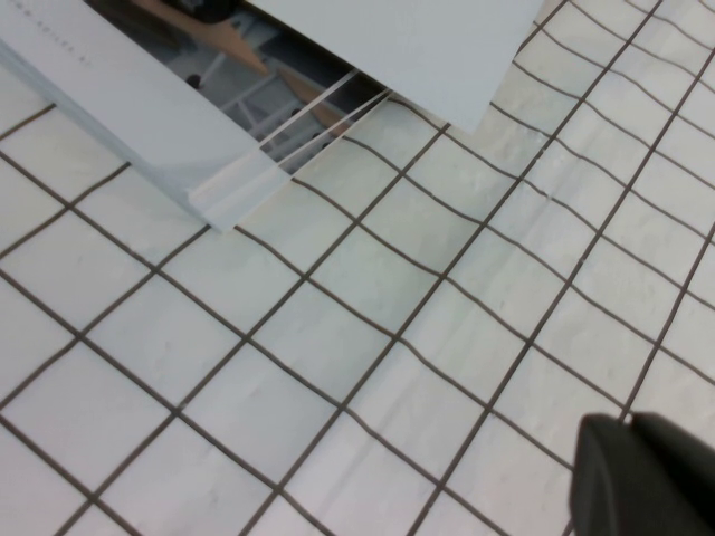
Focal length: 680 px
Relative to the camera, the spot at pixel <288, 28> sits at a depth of 0.36 meters.
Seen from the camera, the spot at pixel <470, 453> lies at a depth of 0.28 meters.
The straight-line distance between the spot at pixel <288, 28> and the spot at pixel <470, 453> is 0.24 meters.
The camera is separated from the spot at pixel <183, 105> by 0.32 meters.
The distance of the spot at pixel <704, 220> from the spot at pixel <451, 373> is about 0.18 meters.
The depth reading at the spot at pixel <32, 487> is 0.24 meters.
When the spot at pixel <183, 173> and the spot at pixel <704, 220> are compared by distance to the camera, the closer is the spot at pixel <183, 173>.
